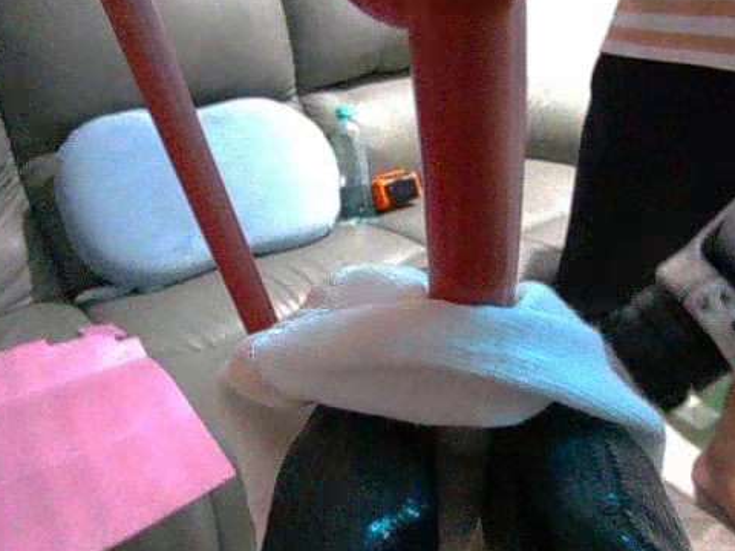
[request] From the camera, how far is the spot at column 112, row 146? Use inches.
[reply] approx. 39.9 in
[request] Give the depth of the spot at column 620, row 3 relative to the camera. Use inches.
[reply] approx. 30.7 in
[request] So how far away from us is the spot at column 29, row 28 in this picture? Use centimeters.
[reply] approx. 97.6 cm
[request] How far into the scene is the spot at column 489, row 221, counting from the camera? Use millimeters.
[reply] approx. 60 mm
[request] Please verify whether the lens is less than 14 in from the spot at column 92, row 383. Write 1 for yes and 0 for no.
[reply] 0
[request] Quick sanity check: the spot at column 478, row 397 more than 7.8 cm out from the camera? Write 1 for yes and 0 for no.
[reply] 0
